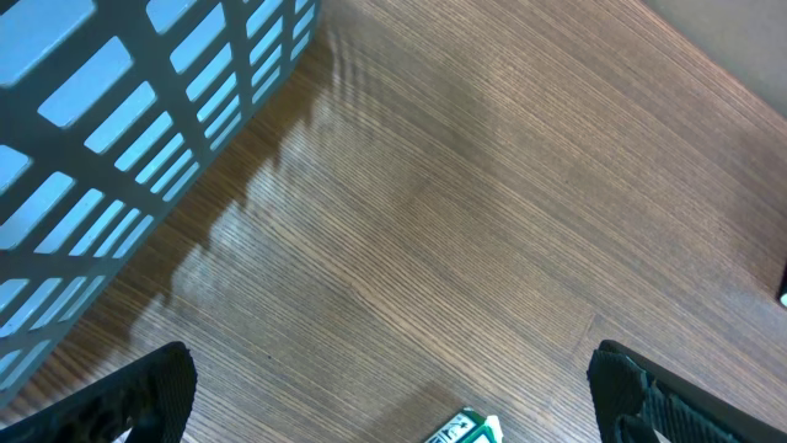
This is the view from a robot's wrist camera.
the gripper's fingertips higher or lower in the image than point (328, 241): lower
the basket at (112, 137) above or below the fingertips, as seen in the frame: above
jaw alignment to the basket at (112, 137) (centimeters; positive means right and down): [-9.0, -4.1]
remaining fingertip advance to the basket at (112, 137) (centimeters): 5.5
